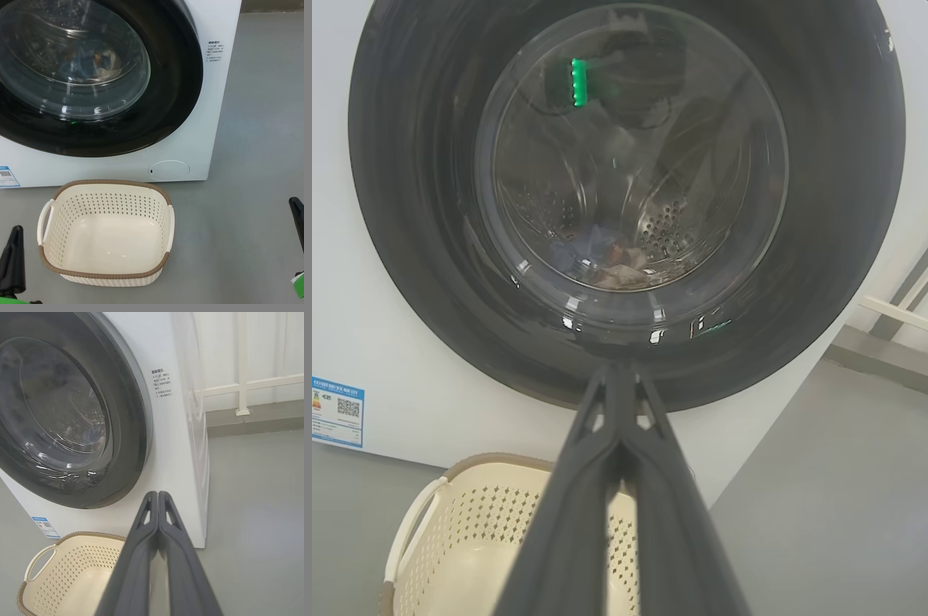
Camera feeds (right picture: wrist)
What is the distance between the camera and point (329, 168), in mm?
369 mm.

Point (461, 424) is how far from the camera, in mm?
546 mm.

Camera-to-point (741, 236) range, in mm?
418 mm.

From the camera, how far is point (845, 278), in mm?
371 mm.

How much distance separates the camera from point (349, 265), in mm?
423 mm.

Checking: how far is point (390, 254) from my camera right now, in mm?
374 mm.

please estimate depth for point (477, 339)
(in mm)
423 mm.

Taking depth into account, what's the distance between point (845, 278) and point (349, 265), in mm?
480 mm.

